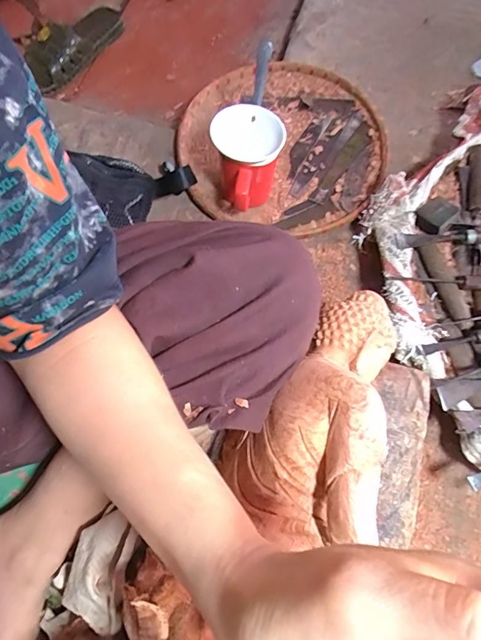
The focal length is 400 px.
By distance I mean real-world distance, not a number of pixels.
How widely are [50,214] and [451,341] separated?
0.410 meters

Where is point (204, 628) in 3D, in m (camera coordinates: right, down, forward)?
(-0.019, 0.164, 0.214)

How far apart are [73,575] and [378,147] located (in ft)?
2.173

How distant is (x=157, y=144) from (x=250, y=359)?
0.438 meters

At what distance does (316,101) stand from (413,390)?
1.777 feet

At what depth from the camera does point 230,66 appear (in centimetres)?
74.9

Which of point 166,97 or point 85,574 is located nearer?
point 85,574

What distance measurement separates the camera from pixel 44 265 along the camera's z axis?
0.752 ft

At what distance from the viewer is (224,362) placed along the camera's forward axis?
0.948 ft

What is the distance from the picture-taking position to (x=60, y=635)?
0.356 m

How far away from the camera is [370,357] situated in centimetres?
34.4

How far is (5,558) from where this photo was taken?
353 mm

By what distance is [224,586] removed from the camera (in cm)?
14.2

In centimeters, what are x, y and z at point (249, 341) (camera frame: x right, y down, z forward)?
(0.6, 1.6, 28.7)

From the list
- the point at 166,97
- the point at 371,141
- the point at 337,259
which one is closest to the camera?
the point at 337,259

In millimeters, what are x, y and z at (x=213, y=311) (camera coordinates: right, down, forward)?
(-19, -6, 280)

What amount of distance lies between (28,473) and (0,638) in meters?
0.135

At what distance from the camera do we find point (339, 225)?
1.839 ft

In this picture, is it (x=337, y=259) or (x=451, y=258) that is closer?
(x=451, y=258)

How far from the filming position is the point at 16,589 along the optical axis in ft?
1.136

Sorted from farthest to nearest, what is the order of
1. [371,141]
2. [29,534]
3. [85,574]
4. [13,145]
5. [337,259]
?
1. [371,141]
2. [337,259]
3. [29,534]
4. [85,574]
5. [13,145]

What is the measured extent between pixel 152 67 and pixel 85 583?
2.633 ft
